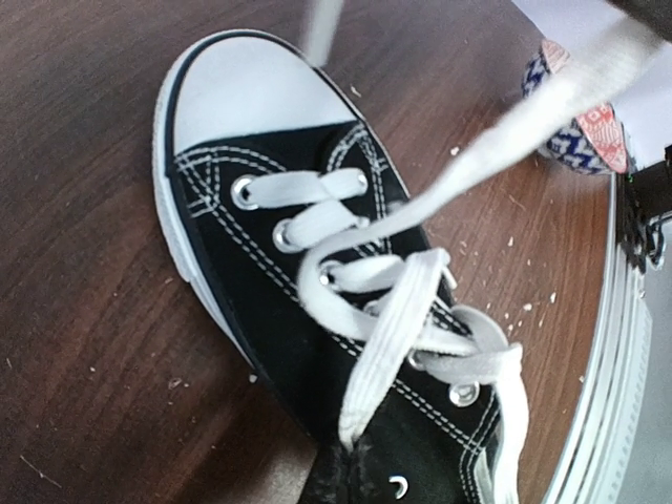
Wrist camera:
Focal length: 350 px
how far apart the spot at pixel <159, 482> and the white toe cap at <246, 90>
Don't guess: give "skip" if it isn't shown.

0.135 meters

